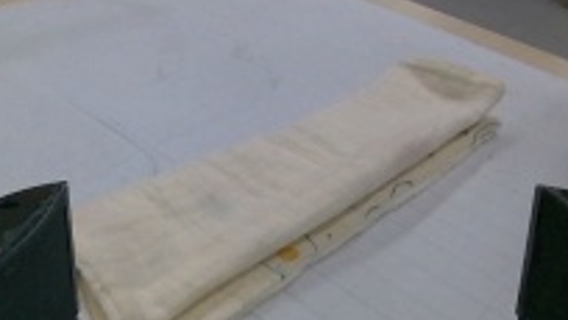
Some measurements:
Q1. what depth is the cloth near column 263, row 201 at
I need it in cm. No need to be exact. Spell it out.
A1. twenty-seven centimetres

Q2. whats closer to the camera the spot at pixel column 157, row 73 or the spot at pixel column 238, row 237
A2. the spot at pixel column 238, row 237

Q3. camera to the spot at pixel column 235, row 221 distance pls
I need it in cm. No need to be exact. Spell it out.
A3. twenty-five centimetres

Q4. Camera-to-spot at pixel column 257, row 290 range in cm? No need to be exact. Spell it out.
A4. twenty-four centimetres

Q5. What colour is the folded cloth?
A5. The folded cloth is cream.

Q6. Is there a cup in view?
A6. No, there is no cup in view.

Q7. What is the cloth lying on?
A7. A flat white surface

